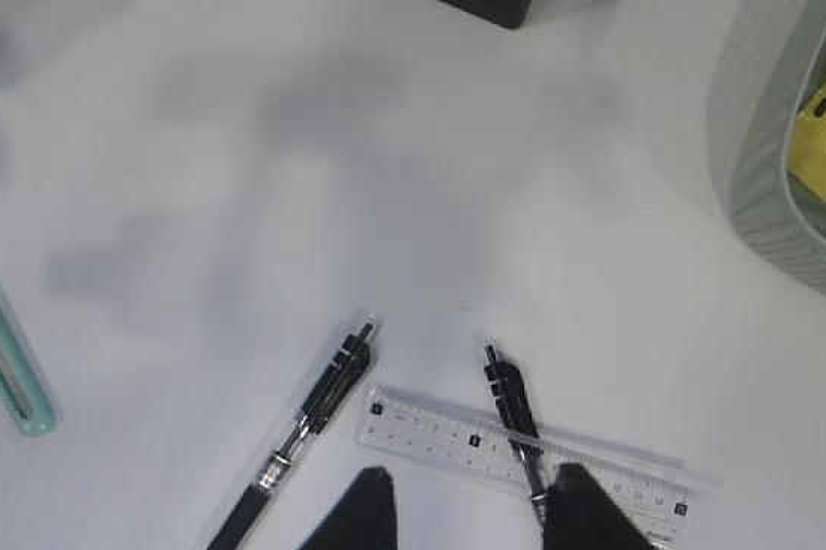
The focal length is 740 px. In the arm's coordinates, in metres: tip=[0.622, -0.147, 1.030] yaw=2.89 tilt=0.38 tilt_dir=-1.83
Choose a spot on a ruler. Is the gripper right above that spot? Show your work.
Ruler: at (436, 435)
Spot straight below the gripper: (457, 359)
Offset right in the picture ≈ -0.010 m
Offset up in the picture ≈ -0.037 m
Picture right, in the arm's axes = (cos(yaw), sin(yaw)) = (cos(2.89), sin(2.89)) = (-0.969, 0.249)
Picture up, in the arm's axes = (-sin(yaw), cos(yaw)) = (-0.249, -0.969)
Move = offset right × picture right + offset up × picture up = -0.010 × (-0.969, 0.249) + (-0.037) × (-0.249, -0.969) = (0.019, 0.033) m
New position = tip + move = (0.622, -0.147) + (0.019, 0.033) = (0.641, -0.114) m
Length of the move = √(0.019² + 0.033²) = 0.038 m
Lined up (within 0.02 m)? 0.038 ≥ 0.02, so no
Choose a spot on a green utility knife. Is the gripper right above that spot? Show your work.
Green utility knife: at (15, 379)
Spot straight below the gripper: (457, 359)
Offset right in the picture ≈ -0.208 m
Offset up in the picture ≈ -0.008 m
Picture right, in the arm's axes = (cos(yaw), sin(yaw)) = (cos(2.89), sin(2.89)) = (-0.969, 0.249)
Picture up, in the arm's axes = (-sin(yaw), cos(yaw)) = (-0.249, -0.969)
Move = offset right × picture right + offset up × picture up = -0.208 × (-0.969, 0.249) + (-0.008) × (-0.249, -0.969) = (0.204, -0.044) m
New position = tip + move = (0.622, -0.147) + (0.204, -0.044) = (0.826, -0.191) m
Length of the move = √(0.204² + (-0.044)²) = 0.209 m
Lined up (within 0.02 m)? 0.209 ≥ 0.02, so no
